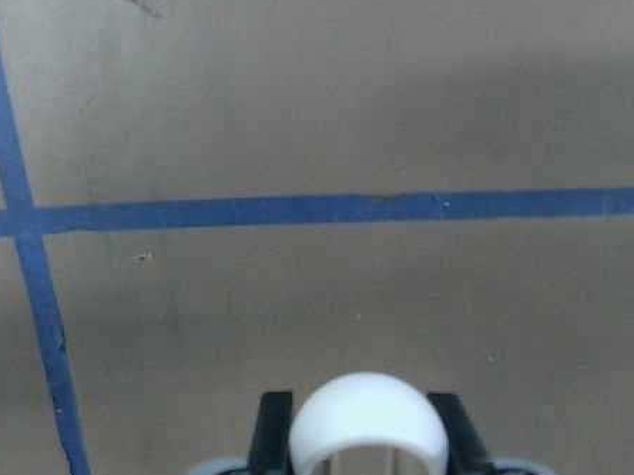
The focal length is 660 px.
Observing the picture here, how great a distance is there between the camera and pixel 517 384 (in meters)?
0.238

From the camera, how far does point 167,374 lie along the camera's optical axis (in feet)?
0.800

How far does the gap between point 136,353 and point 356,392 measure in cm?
13.7

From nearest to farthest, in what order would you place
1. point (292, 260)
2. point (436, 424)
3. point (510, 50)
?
1. point (436, 424)
2. point (510, 50)
3. point (292, 260)

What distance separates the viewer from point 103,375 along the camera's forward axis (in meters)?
0.245

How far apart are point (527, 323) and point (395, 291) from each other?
0.158ft

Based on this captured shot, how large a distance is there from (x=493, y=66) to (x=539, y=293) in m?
0.078

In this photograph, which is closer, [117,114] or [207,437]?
[117,114]

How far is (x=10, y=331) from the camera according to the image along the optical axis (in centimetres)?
24.3

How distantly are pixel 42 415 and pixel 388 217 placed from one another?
15.4 cm

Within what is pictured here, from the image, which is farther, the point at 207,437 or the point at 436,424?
the point at 207,437

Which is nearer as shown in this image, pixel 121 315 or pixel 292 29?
pixel 292 29

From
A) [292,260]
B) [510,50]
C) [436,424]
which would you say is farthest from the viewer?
[292,260]

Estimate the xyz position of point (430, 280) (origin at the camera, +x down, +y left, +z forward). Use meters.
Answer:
(0.015, -0.040, 0.230)

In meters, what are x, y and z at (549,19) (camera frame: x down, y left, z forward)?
(-0.067, -0.071, 0.207)

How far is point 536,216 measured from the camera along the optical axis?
222 mm

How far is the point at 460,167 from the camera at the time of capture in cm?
21.9

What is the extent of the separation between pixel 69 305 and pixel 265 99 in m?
0.104

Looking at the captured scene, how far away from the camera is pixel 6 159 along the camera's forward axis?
0.227 meters

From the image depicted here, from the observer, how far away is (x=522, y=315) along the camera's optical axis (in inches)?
9.10

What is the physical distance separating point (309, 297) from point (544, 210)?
8.5 centimetres

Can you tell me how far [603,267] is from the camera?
8.88 inches

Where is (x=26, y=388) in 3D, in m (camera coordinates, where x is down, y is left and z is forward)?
(0.058, 0.111, 0.248)
